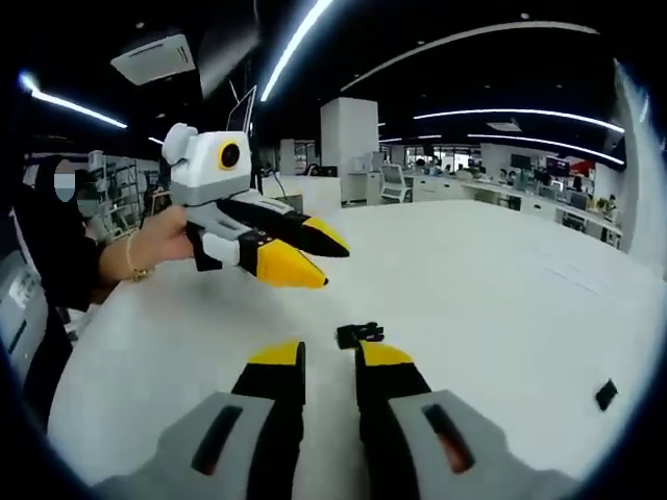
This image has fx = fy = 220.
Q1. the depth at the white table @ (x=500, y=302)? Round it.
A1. around 17 centimeters

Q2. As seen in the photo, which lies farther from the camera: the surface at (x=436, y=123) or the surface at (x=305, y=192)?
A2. the surface at (x=436, y=123)

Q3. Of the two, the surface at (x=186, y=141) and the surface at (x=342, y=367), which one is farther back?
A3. the surface at (x=186, y=141)

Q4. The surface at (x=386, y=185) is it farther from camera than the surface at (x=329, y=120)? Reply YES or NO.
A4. NO

